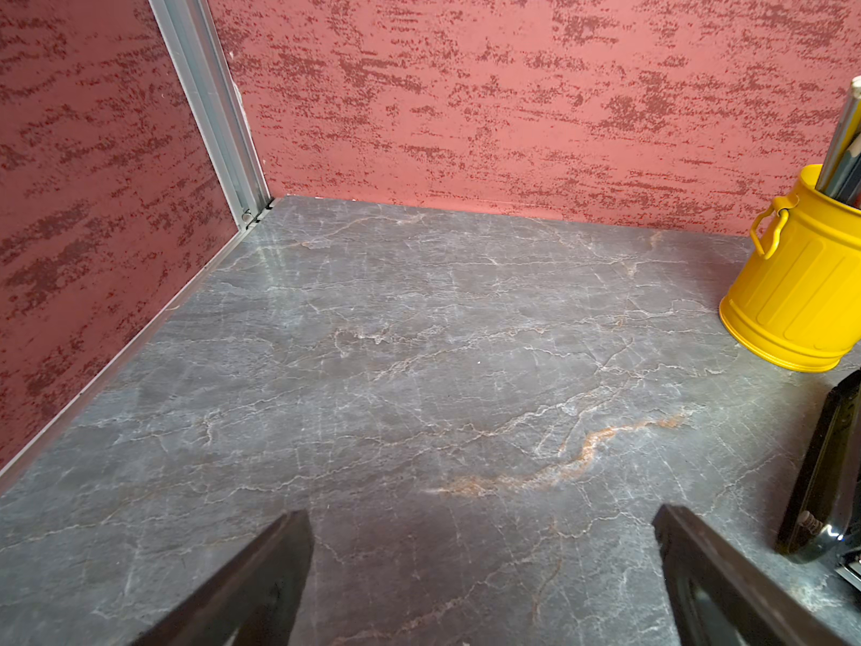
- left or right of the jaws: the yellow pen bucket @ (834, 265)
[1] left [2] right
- 2
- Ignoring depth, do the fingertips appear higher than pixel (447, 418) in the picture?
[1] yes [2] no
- 2
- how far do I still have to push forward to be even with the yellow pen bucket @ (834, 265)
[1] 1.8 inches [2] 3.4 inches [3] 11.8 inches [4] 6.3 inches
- 4
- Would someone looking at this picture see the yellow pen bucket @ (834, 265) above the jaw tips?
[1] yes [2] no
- 1
